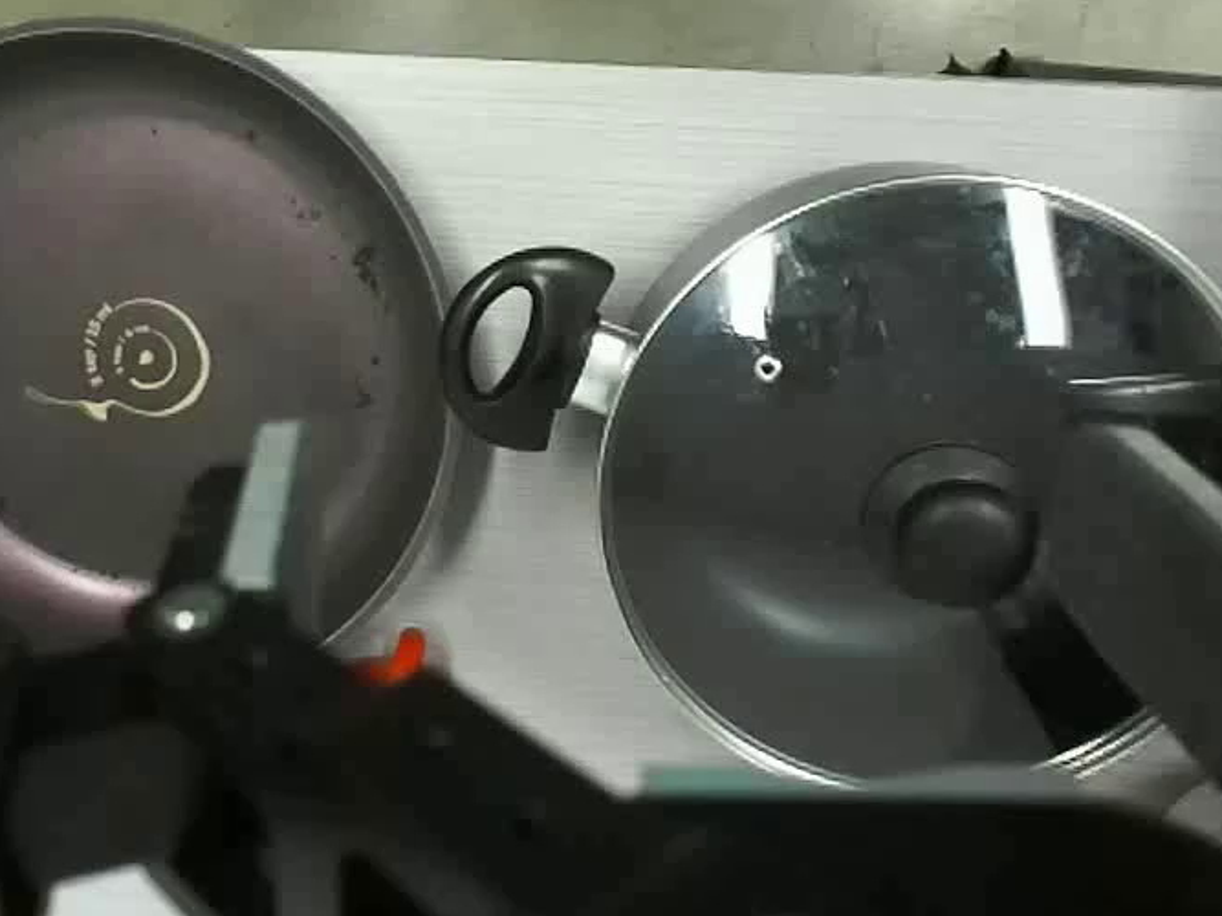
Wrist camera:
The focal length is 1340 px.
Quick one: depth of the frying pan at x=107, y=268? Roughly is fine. 0.63 m
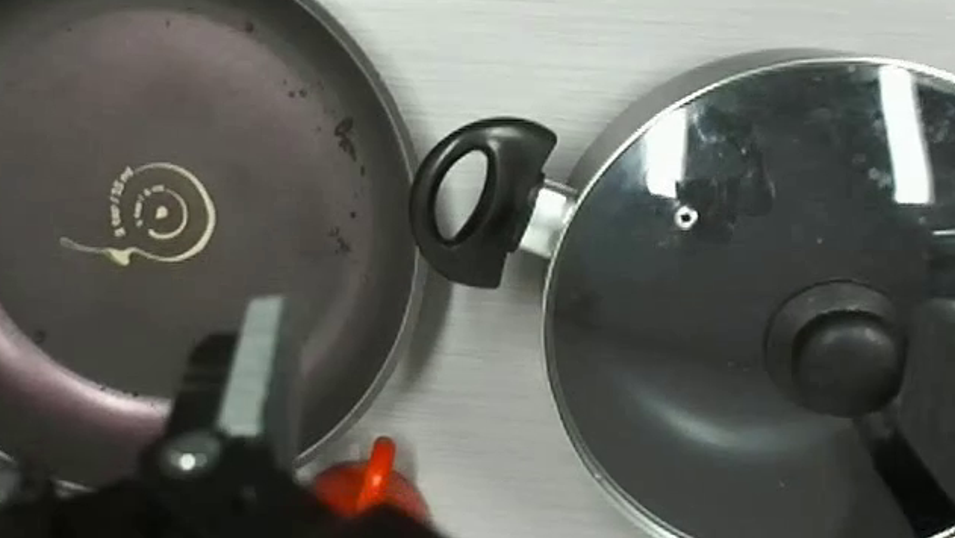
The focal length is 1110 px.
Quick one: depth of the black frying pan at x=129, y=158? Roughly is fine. 0.62 m
